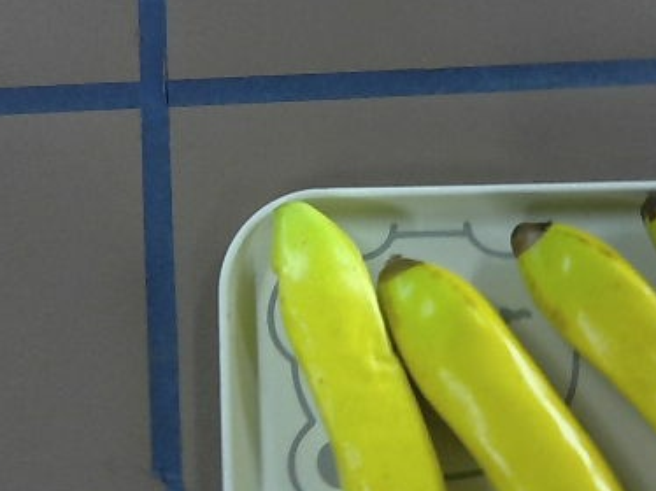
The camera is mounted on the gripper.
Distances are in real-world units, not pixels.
pixel (360,230) to pixel (99,118) dist: 10.1 centimeters
depth at pixel (200,288): 28.7 centimeters
true distance pixel (542,383) to pixel (114,460): 14.5 centimeters
pixel (360,230) camera distance: 28.5 centimeters
